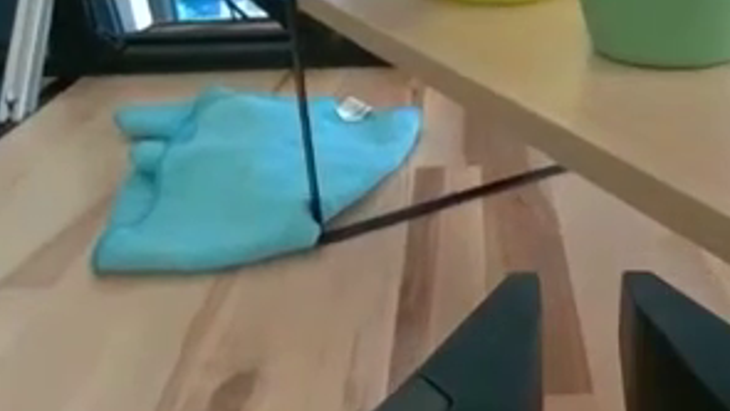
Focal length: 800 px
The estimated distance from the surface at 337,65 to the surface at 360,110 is 6 inches.
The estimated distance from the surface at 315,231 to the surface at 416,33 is 7 inches.
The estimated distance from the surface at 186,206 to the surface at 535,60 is 11 inches.
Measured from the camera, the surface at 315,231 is 18 inches away.
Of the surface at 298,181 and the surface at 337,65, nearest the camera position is the surface at 298,181.
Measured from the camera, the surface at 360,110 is 26 inches away.
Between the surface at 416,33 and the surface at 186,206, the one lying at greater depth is the surface at 186,206.
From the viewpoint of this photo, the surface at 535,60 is 11 inches away.
